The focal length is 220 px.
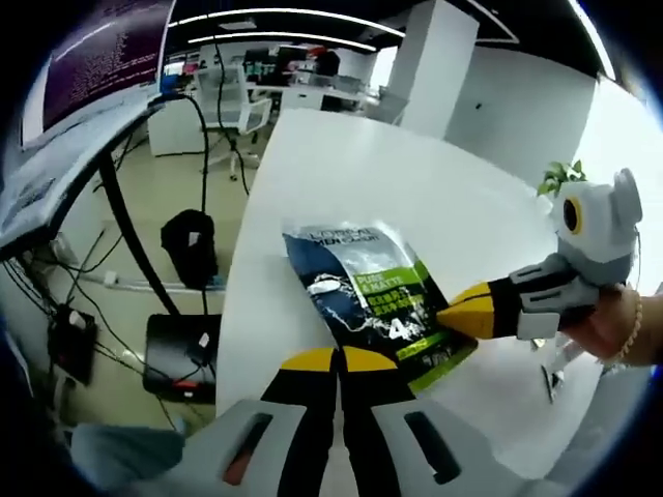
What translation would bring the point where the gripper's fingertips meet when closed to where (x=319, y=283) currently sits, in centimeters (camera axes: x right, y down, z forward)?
(-0.9, -2.6, 3.4)

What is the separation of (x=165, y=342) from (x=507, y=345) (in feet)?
3.136

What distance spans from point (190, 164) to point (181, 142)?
0.309m

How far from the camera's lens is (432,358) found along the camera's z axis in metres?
0.130

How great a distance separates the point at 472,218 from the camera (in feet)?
1.150

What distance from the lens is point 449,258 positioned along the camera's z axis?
0.248m

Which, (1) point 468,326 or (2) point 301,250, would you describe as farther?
(2) point 301,250

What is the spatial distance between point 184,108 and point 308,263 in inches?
94.99

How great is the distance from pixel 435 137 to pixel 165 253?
3251 mm

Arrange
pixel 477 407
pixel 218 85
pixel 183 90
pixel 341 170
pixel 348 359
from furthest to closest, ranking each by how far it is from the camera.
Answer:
1. pixel 183 90
2. pixel 218 85
3. pixel 341 170
4. pixel 477 407
5. pixel 348 359

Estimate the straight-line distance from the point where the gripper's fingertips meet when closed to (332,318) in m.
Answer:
0.017

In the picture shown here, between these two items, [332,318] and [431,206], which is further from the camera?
[431,206]

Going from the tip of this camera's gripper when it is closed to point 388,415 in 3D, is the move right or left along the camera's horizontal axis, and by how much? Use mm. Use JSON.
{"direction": "right", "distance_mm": 18}

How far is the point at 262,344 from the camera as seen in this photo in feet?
0.453

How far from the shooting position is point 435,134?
2502mm

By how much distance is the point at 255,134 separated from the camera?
2.316 m

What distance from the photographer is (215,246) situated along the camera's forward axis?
3.922 ft

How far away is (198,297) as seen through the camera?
3.040 ft

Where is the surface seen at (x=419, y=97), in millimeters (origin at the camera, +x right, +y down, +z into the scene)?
(1045, -1886, 2129)

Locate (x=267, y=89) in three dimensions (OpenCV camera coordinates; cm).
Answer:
(-67.8, -159.8, 170.8)

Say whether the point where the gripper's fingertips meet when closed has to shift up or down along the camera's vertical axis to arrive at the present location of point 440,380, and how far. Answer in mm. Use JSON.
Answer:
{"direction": "down", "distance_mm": 55}

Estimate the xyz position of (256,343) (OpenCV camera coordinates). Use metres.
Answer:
(-0.055, 0.066, 0.137)

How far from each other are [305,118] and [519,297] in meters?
0.750

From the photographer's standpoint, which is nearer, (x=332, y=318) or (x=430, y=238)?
(x=332, y=318)

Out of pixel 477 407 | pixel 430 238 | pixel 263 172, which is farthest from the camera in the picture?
pixel 263 172

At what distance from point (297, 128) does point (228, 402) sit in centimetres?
59.4

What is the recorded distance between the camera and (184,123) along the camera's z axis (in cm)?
158.4
